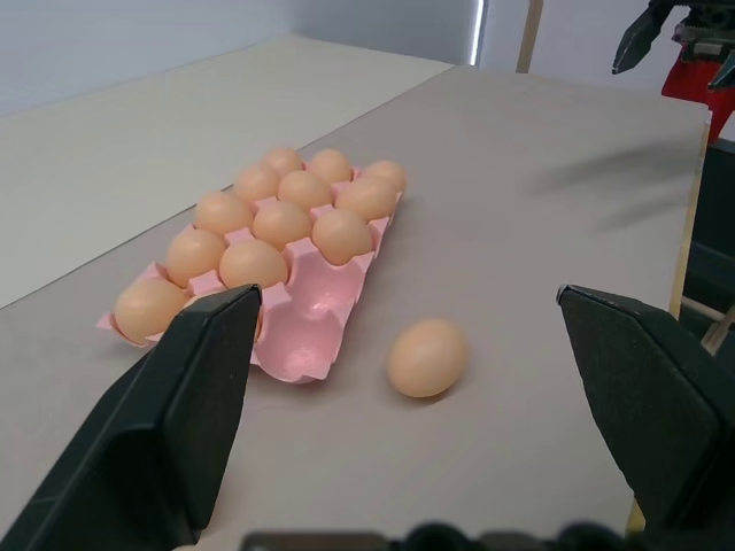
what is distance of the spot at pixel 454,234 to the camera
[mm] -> 361
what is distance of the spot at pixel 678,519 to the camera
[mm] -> 65
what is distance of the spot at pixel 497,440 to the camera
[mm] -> 220
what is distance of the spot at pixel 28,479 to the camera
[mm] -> 202
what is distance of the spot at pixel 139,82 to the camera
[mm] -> 670
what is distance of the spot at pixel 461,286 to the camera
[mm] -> 312
